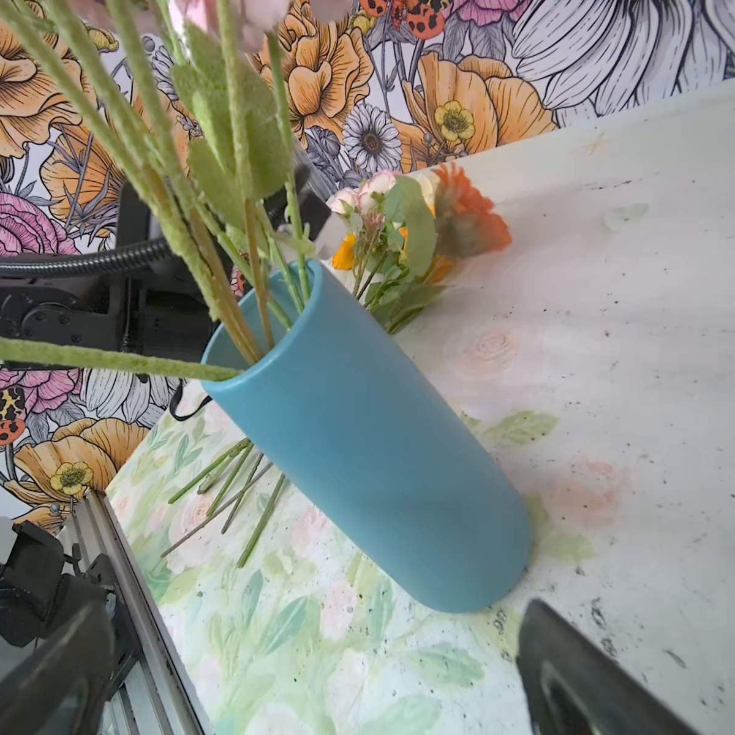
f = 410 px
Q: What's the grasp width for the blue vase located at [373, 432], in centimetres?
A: Just about 7.8 centimetres.
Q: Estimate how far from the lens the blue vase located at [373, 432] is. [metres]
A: About 0.172 metres.
